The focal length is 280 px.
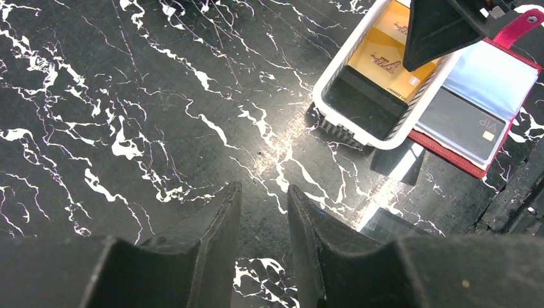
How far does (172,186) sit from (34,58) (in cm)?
25.5

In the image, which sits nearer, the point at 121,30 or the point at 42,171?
the point at 42,171

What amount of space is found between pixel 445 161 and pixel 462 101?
0.072m

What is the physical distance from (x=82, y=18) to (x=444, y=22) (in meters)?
0.424

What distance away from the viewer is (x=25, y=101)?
34.6 centimetres

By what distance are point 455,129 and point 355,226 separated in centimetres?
15.8

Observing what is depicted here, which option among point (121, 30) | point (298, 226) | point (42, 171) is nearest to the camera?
point (298, 226)

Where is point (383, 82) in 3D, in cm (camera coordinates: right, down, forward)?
(13.6, -8.6, 32.2)

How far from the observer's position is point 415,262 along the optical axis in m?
0.031

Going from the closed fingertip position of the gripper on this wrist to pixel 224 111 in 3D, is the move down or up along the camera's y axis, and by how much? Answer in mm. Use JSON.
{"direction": "up", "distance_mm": 72}

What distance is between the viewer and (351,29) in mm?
348

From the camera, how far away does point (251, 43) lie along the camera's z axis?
1.147 feet

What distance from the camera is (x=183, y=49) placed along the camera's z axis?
351mm

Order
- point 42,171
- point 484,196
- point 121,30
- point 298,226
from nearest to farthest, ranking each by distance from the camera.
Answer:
point 298,226, point 484,196, point 42,171, point 121,30

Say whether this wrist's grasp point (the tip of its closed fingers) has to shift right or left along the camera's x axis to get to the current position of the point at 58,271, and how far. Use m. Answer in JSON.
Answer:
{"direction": "left", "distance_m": 0.021}

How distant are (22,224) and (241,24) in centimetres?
35.6

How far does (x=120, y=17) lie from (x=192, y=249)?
1.334 ft

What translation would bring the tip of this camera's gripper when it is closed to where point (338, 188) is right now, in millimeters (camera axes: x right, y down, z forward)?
(83, 19, 164)

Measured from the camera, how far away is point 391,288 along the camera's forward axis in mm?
34

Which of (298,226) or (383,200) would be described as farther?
(383,200)

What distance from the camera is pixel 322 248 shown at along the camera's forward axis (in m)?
0.066

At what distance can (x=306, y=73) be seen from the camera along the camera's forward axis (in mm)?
340

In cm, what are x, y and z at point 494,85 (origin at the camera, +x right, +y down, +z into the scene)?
(26.4, -8.2, 31.7)

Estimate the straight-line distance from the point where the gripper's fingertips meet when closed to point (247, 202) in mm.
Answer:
169

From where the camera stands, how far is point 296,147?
32.4 cm

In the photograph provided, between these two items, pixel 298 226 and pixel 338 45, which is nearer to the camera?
pixel 298 226

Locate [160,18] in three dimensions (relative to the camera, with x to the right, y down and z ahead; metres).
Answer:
(-0.140, -0.182, 0.361)
